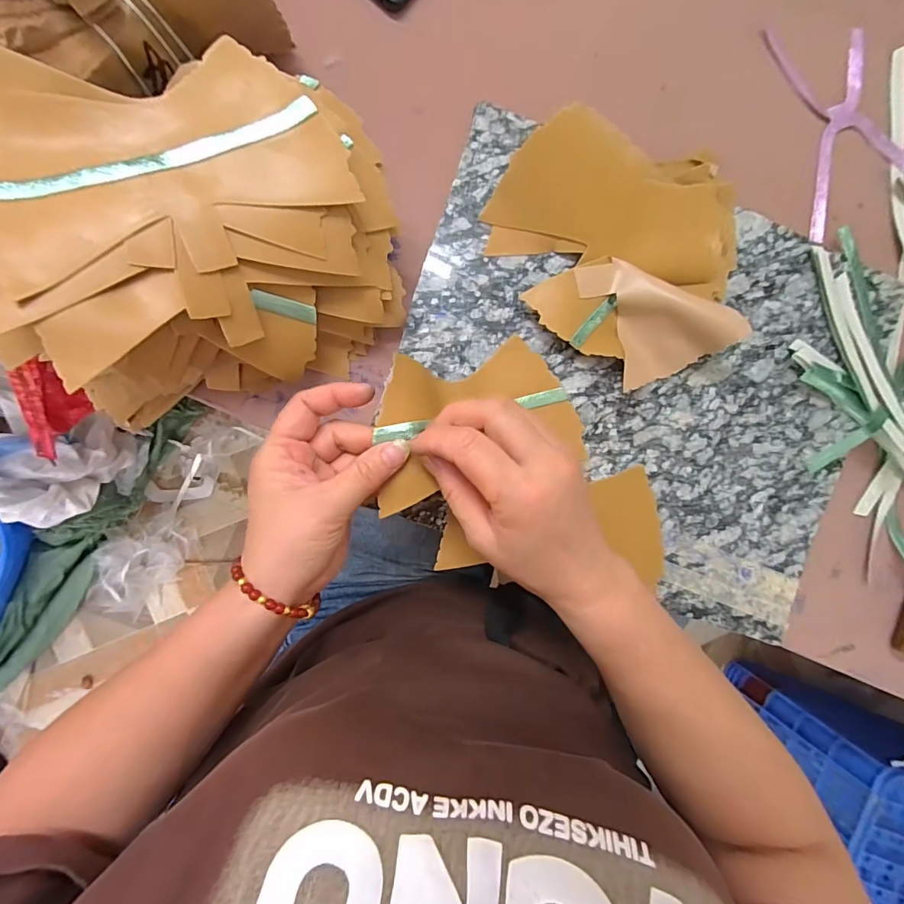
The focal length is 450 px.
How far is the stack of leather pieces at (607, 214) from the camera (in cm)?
31.2
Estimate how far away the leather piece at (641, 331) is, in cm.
30.9
